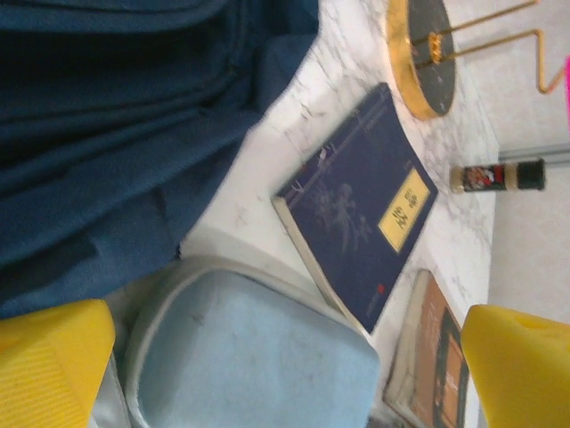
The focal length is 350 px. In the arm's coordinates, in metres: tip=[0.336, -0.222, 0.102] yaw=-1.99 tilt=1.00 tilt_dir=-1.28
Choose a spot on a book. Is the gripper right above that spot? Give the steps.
Book: pixel (353, 209)
Where the gripper would land: (157, 291)
Gap right in the image ≈ 0.168 m
Gap up in the image ≈ 0.043 m
Image right, in the arm's axes = (cos(yaw), sin(yaw)) = (cos(-1.99), sin(-1.99)) = (-0.407, -0.913)
Image up, in the arm's axes = (-sin(yaw), cos(yaw)) = (0.913, -0.407)
Move = gap right × image right + gap up × image up = 0.168 × (-0.407, -0.913) + 0.043 × (0.913, -0.407) = (-0.029, -0.171) m
New position = tip + move = (0.336, -0.222) + (-0.029, -0.171) = (0.307, -0.393) m
Length of the move = √((-0.029)² + (-0.171)²) = 0.173 m
Lined up (within 0.02 m)? 0.173 ≥ 0.02, so no
